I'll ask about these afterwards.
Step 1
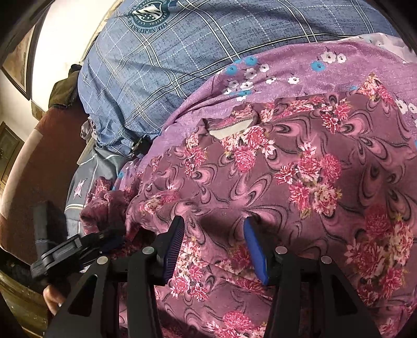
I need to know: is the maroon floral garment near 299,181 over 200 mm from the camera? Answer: no
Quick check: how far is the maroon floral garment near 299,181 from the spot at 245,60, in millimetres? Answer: Roughly 239 mm in a straight line.
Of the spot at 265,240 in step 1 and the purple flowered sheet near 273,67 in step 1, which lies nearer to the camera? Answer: It's the spot at 265,240 in step 1.
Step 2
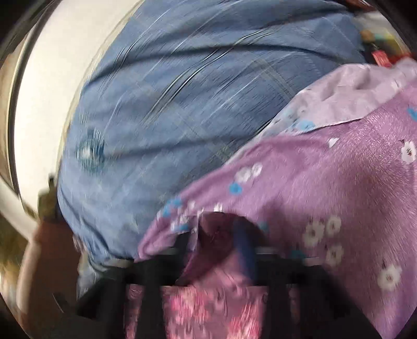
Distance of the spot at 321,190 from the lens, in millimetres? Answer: It's 136 mm away.
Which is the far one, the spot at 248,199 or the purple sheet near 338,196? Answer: The spot at 248,199, by depth.
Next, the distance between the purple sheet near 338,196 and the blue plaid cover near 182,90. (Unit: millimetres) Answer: Approximately 270 mm.
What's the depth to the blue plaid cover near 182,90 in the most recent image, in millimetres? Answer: It's 240 mm away.
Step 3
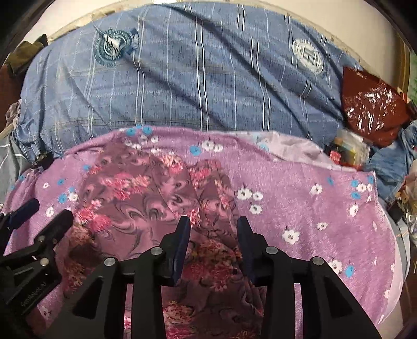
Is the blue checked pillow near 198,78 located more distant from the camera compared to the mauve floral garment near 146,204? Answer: yes
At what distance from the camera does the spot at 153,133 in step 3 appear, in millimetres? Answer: About 332 mm.
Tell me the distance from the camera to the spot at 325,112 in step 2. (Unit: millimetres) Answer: 159 mm from the camera.
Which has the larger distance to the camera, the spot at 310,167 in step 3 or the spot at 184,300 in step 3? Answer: It would be the spot at 310,167 in step 3.
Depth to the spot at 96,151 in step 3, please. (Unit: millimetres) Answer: Looks like 321 mm.
